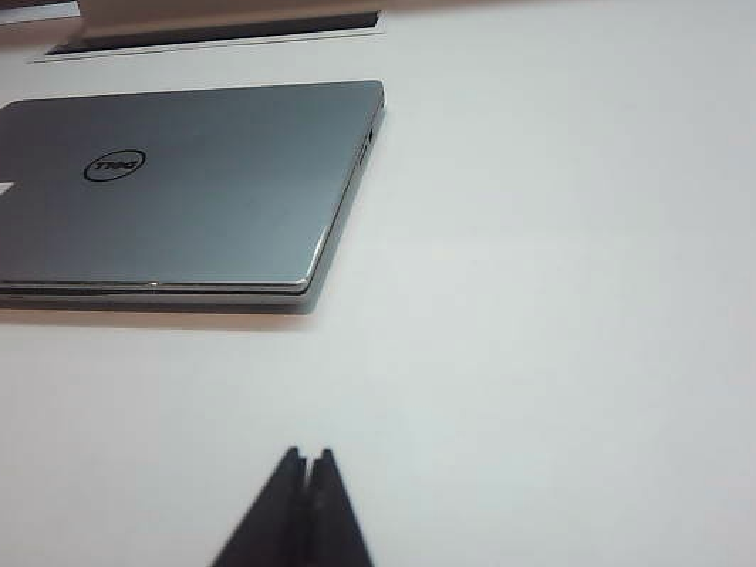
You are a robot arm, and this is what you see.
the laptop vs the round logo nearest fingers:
The laptop.
